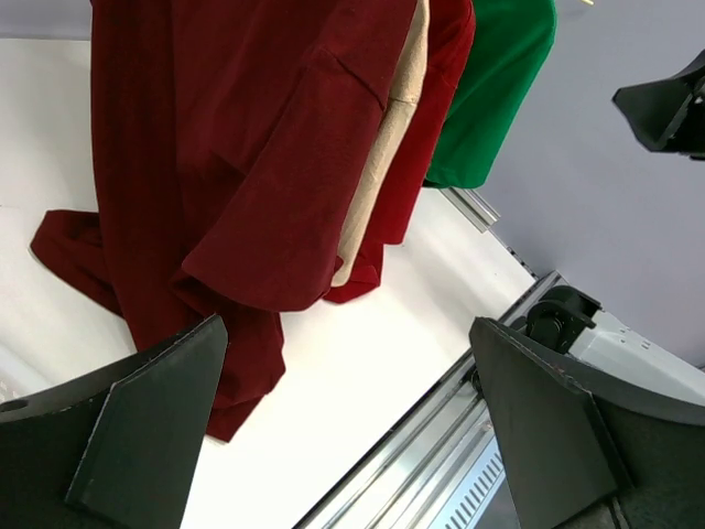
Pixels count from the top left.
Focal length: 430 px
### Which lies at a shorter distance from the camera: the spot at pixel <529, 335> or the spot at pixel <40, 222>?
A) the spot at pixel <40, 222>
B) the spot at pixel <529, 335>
A

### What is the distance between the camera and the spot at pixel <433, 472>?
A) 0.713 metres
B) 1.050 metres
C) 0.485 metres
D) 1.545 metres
C

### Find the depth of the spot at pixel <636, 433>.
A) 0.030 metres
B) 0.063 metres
B

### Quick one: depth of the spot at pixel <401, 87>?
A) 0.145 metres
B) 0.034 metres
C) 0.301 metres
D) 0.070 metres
C

